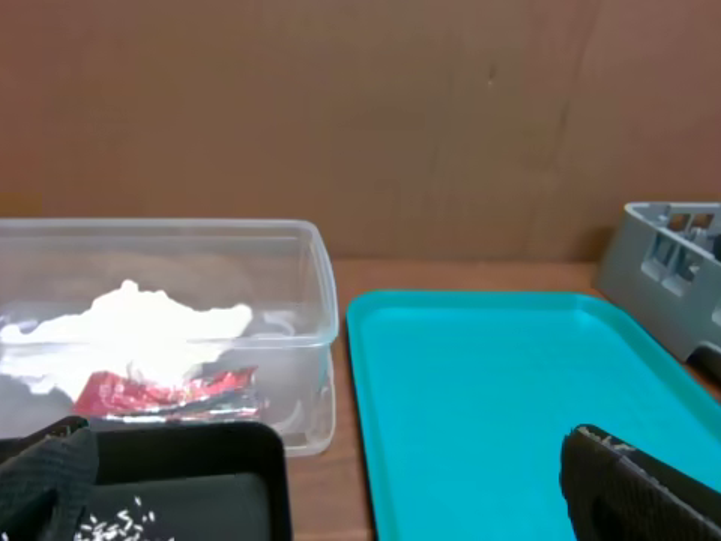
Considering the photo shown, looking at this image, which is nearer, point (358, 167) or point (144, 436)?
point (144, 436)

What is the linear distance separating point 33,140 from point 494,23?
1.701 feet

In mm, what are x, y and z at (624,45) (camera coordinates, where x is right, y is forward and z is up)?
(286, 545, 245)

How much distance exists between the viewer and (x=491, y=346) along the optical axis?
49.1cm

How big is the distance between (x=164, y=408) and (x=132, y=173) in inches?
13.10

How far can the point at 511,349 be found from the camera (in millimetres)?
489

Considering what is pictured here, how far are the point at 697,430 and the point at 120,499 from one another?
0.446 m

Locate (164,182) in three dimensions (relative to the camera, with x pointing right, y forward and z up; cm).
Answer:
(-23.1, 56.1, 10.3)

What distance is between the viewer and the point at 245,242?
0.442 m

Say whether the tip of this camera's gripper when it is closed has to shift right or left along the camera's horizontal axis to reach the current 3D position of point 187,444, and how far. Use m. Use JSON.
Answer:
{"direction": "left", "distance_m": 0.107}

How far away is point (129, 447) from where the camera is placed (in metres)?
0.304

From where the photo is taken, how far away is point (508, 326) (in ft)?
1.716

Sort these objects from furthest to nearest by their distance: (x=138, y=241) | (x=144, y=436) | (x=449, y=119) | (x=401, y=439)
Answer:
(x=449, y=119)
(x=138, y=241)
(x=401, y=439)
(x=144, y=436)

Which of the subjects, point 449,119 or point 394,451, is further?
point 449,119

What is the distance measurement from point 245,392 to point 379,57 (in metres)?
0.376

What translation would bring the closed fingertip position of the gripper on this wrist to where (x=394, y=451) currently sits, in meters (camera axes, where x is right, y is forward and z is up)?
(0.031, 0.268, -0.100)

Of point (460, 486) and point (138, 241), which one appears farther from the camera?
point (138, 241)

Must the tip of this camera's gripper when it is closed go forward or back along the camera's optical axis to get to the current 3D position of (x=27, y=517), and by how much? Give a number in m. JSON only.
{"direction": "back", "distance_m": 0.021}

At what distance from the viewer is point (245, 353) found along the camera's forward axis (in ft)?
0.994

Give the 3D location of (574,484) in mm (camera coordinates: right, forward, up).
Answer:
(40, 94, -41)

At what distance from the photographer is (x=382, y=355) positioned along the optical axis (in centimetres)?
46.2

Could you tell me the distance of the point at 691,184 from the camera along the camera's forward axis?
64.4 centimetres

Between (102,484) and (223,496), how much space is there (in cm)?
8.1

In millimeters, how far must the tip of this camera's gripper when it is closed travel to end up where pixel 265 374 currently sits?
229

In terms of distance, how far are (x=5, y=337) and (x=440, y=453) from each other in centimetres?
37.7

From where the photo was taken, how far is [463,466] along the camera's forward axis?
359mm

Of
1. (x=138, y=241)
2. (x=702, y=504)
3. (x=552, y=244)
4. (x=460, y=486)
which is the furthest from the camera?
(x=552, y=244)
